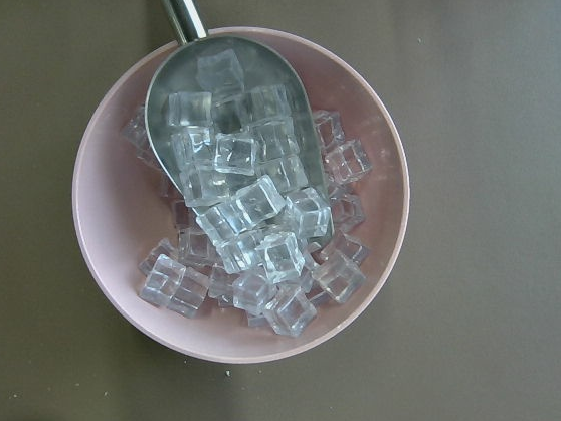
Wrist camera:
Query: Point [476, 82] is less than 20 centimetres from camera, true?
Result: nope
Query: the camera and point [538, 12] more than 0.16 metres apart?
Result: yep
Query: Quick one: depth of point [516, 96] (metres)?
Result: 0.374 metres
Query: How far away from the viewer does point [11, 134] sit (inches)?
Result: 14.7 inches
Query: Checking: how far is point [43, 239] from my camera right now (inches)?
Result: 14.4 inches
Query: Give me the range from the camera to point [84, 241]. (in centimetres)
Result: 27.0 centimetres
